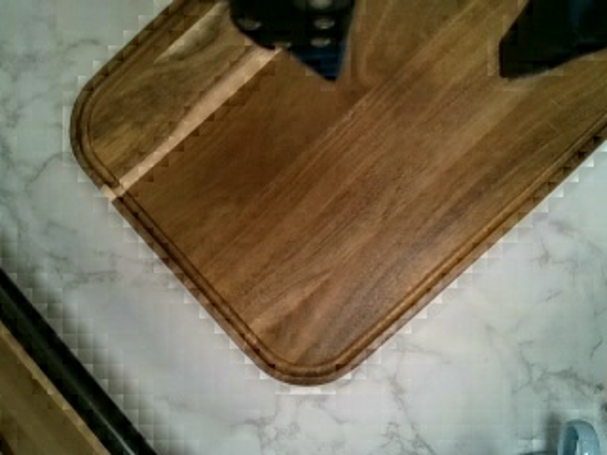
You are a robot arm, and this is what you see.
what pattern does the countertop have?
grey marble-like veining
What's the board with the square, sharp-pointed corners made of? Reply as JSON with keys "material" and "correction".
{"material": "wood", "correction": "the board's corners are rounded, not sharp-pointed"}
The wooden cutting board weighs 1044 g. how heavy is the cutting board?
The cutting board weighs 1044 g.
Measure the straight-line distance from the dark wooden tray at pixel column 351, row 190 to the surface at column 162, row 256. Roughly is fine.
0.16 metres
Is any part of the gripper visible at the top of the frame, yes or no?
Yes, dark gripper parts show at the top edge.
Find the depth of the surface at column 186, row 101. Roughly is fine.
0.46 metres
